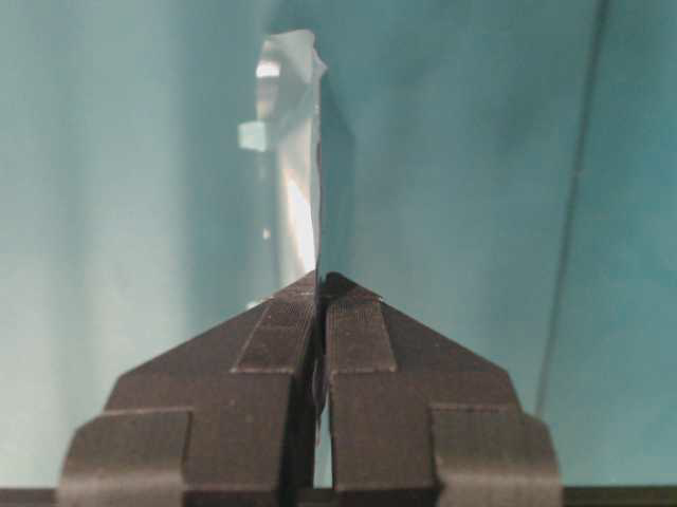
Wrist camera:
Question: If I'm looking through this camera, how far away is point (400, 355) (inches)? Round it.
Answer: 4 in.

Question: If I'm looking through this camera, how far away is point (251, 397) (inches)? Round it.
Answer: 3 in.

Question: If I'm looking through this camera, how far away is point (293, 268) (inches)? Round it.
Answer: 13 in.

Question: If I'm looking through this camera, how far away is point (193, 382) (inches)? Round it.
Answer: 4 in.

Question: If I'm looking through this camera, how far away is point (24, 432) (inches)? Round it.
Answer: 14 in.

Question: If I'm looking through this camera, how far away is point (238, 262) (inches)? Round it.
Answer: 13 in.

